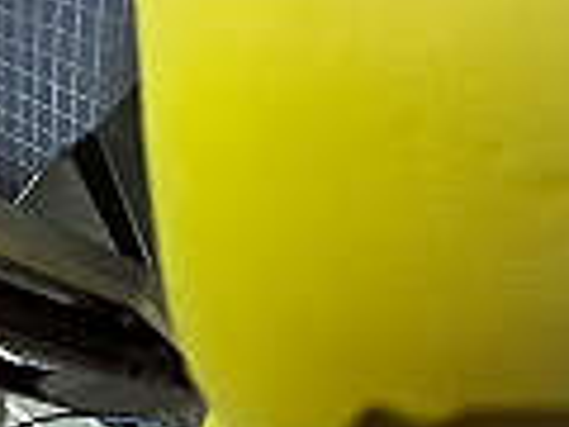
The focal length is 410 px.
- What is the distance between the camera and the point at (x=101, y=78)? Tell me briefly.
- I'd say 74.9 cm.
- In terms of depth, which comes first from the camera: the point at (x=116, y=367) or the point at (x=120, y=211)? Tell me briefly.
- The point at (x=116, y=367) is closer to the camera.
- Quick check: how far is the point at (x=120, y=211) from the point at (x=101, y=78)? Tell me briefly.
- That's roughly 39.1 cm.
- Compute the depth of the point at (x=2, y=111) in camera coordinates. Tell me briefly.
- The camera is 88.6 cm from the point at (x=2, y=111).
